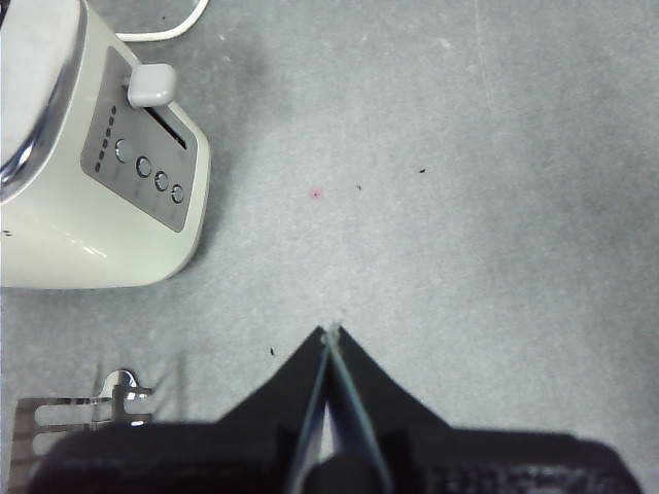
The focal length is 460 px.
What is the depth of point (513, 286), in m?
0.33
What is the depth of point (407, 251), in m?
0.35
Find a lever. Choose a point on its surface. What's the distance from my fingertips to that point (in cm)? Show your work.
Where the fingertips would meet: at (337, 334), depth ≈ 13.4 cm
Lever: at (150, 85), depth ≈ 27.7 cm
Ahead = object depth − fingertip depth = 27.7 − 13.4 = 14.3 cm
Right of the fingertips ≈ -11.1 cm
Down from the fingertips ≈ -12.1 cm
Total distance = √(ahead² + right² + down²) = √(14.3² + (-11.1)² + (-12.1)²) = 21.8 cm
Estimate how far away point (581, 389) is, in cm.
30.0
